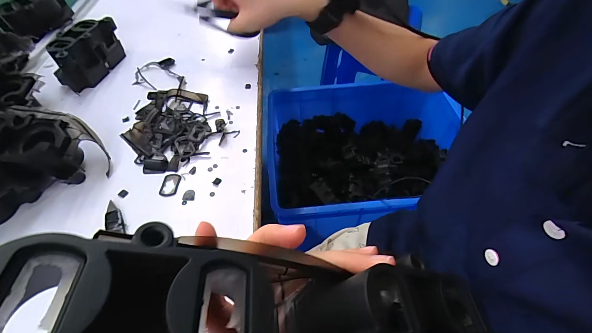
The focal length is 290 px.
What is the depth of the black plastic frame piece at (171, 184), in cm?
27.0
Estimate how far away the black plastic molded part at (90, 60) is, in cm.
36.3
